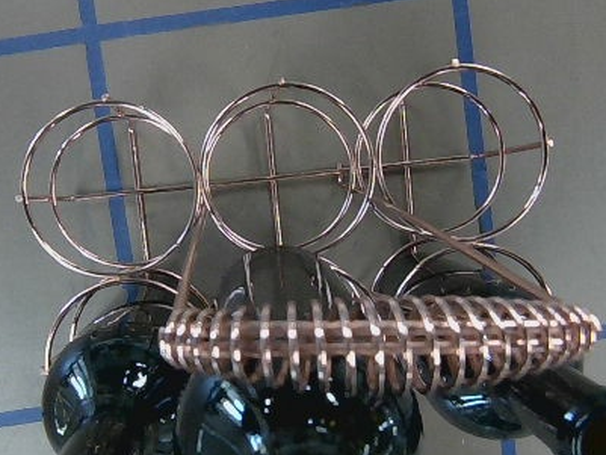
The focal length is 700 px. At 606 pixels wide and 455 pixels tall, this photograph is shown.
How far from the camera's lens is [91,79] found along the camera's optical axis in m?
0.443

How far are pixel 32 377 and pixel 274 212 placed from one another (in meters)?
0.194

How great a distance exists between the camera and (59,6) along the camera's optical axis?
0.439 meters

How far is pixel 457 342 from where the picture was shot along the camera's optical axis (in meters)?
0.143

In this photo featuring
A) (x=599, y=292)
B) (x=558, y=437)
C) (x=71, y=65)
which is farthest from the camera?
(x=599, y=292)

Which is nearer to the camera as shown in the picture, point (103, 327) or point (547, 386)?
point (547, 386)

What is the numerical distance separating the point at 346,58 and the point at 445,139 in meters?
0.083

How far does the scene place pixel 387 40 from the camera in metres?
0.458

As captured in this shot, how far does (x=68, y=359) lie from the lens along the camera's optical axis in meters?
0.288

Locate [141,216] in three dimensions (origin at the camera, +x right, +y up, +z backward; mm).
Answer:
(-104, 7, -447)

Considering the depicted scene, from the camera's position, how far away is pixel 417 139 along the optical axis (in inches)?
18.22

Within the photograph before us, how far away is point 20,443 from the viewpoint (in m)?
0.451

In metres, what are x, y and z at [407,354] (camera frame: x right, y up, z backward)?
(0.021, -0.026, -0.141)

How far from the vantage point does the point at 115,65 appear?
0.444 m

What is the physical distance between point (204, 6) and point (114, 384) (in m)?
0.268

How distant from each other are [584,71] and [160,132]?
27.8 centimetres

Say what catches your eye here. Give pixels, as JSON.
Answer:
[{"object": "copper thin-wire wine basket", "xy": [377, 342]}]

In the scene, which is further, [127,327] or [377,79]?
[377,79]
